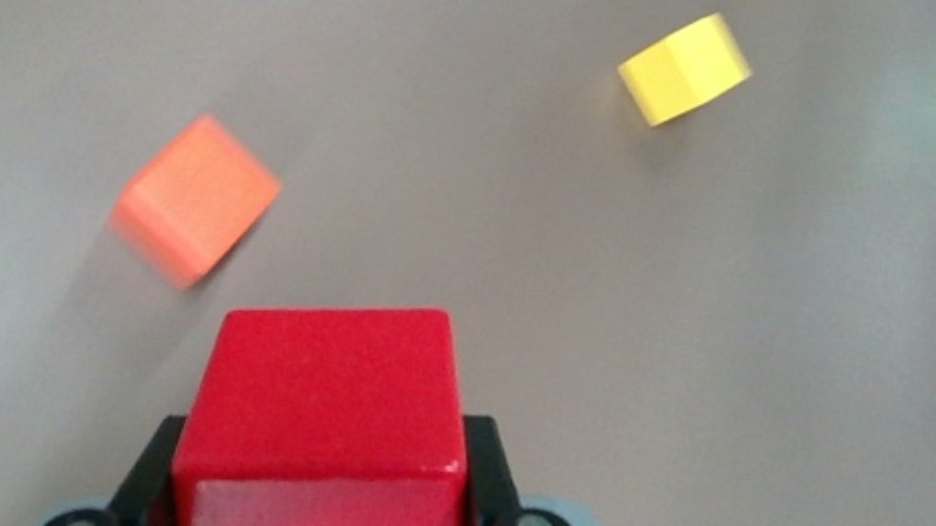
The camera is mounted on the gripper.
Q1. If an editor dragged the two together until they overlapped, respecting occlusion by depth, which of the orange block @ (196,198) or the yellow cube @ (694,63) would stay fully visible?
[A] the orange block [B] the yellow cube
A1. [A]

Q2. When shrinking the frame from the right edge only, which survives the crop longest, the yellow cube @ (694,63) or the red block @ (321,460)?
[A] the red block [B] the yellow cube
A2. [A]

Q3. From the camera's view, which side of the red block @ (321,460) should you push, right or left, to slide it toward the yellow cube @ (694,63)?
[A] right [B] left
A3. [B]

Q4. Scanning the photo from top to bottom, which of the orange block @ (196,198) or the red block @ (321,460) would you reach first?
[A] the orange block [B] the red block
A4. [A]

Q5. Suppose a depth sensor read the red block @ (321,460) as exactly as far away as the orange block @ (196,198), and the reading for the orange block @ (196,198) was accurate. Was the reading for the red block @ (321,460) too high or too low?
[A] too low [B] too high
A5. [B]

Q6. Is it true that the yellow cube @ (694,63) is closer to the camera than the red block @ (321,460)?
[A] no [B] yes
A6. [A]

